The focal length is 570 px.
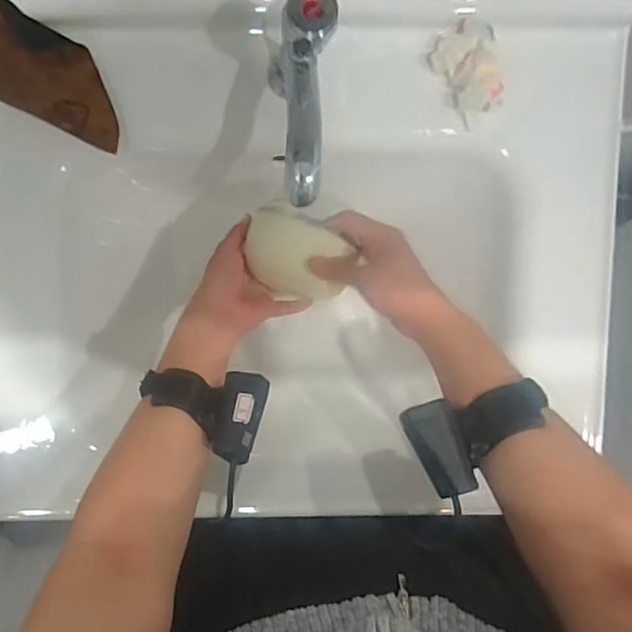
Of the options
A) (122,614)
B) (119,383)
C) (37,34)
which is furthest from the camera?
(119,383)

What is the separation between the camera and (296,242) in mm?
524

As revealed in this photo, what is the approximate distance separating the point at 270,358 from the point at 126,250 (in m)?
0.194

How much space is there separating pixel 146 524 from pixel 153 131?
0.379 meters

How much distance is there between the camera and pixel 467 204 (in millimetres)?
603

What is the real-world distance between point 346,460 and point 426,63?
37.0 cm

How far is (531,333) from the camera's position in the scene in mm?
609

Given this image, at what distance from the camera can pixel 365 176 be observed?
0.594 metres

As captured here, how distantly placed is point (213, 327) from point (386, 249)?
0.158m

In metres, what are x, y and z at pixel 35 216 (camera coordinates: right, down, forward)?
(-0.268, -0.095, 0.522)

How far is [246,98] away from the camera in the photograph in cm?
54.8

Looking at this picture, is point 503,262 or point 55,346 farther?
point 503,262

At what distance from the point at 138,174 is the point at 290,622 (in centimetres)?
43.2

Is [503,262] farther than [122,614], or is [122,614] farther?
[503,262]

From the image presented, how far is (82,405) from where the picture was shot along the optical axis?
530mm

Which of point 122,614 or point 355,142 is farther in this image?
point 355,142

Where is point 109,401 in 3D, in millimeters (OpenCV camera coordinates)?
(-213, 87, 556)

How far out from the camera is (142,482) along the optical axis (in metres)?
0.379

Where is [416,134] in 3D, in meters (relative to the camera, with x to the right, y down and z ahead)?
(0.088, -0.167, 0.585)

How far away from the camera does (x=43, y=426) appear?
0.513m

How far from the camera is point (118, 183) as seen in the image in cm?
56.2

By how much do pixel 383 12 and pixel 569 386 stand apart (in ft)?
1.256

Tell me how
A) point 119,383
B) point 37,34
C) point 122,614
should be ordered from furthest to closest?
1. point 119,383
2. point 37,34
3. point 122,614
